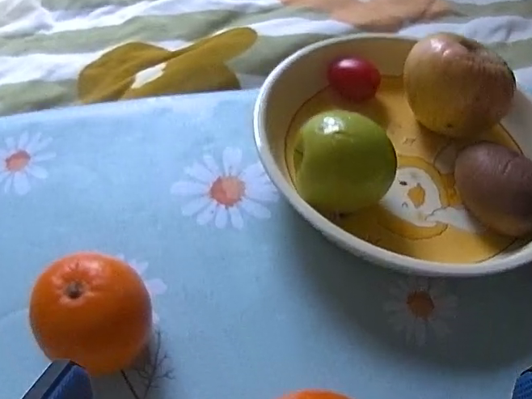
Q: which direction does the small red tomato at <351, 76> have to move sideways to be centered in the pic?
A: Left.
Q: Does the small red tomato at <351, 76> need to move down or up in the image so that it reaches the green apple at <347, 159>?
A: Down.
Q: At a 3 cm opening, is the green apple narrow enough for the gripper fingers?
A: Nope.
